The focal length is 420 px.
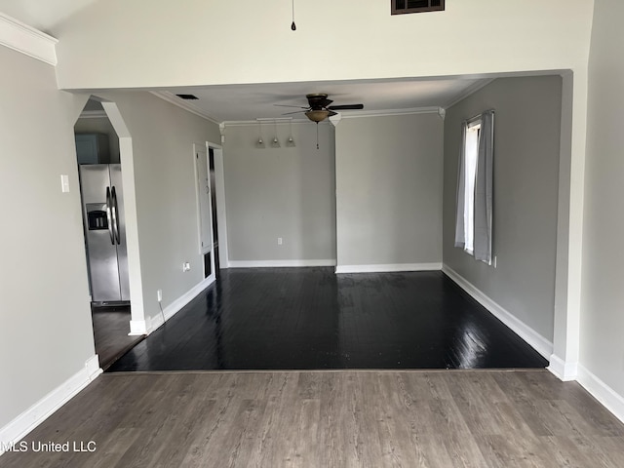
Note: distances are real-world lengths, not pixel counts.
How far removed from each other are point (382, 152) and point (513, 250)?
9.58 feet

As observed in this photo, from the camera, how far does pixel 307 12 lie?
9.04 ft

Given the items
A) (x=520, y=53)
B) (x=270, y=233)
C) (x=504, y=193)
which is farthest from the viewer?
(x=270, y=233)

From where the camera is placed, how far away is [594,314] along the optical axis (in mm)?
2760

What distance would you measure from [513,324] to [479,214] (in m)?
1.17

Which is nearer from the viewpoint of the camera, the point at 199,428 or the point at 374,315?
the point at 199,428

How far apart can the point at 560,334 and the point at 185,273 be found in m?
3.97

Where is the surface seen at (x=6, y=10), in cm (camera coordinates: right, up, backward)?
(-178, 130, -244)

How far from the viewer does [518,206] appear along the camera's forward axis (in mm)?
3758

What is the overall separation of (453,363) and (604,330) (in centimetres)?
105

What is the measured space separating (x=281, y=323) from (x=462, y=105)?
350cm

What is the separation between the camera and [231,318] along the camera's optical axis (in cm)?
454

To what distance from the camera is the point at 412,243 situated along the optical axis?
653 centimetres

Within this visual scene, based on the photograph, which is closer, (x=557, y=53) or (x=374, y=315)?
(x=557, y=53)

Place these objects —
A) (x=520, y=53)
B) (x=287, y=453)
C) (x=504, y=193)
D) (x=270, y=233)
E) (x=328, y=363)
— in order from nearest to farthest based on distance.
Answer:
(x=287, y=453) < (x=520, y=53) < (x=328, y=363) < (x=504, y=193) < (x=270, y=233)

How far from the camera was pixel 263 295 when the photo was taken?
5.40 m

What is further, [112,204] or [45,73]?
[112,204]

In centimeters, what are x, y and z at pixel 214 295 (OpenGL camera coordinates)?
(-128, -81, -549)

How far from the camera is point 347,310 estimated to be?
470 centimetres

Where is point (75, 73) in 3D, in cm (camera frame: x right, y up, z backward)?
(-161, 109, -286)

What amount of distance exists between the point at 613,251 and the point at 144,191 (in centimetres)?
380

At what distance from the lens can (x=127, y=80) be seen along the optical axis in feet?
9.37

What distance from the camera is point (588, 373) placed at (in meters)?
2.82
